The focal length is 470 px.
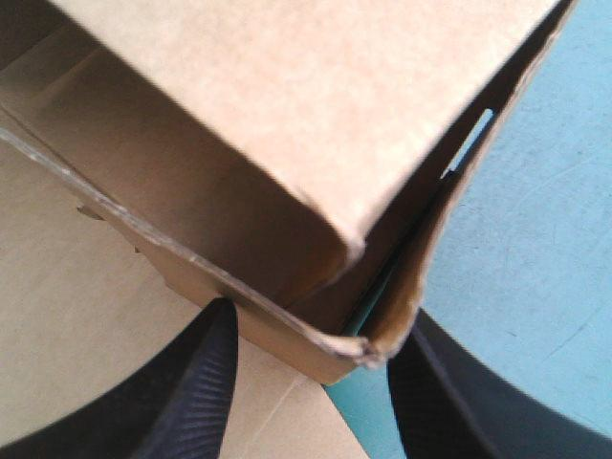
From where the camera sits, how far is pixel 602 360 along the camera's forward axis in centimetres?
25.4

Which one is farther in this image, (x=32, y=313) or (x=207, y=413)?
(x=32, y=313)

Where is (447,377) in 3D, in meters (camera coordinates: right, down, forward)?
(0.025, 0.030, 0.083)

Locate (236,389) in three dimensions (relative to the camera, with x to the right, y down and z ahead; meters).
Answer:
(-0.036, 0.096, 0.251)

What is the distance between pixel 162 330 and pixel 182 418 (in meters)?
0.199

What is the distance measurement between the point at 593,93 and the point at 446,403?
0.297 meters

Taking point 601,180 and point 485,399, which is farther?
point 601,180

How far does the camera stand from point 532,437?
6.4 centimetres

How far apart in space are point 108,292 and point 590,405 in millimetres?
265

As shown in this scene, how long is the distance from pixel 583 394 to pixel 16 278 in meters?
0.315

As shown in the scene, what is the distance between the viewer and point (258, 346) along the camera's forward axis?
0.825ft

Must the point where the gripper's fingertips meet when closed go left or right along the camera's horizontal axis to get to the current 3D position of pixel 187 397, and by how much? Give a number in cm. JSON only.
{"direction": "left", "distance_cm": 2.1}

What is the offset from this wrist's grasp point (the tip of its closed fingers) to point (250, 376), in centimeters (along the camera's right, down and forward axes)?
(-3.1, 5.8, 13.0)

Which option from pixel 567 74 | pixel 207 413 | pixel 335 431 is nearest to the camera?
pixel 207 413

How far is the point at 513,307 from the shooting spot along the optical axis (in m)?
0.263

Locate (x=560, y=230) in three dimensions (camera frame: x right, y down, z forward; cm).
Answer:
(14.8, 1.4, 27.6)

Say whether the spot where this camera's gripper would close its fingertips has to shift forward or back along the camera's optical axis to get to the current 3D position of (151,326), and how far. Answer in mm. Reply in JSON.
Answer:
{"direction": "forward", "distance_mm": 139}

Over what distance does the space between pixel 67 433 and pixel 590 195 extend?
299 mm

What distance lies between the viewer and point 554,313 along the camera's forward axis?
0.859 ft

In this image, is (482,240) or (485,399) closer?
(485,399)

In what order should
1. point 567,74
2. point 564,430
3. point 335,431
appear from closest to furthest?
point 564,430 < point 335,431 < point 567,74

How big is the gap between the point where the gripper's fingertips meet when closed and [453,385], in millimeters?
49

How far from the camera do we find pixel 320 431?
0.800ft

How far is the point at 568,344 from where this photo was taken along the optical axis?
256 mm

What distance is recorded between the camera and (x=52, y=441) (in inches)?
2.44

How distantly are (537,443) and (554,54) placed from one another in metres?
0.314

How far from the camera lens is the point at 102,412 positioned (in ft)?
0.232
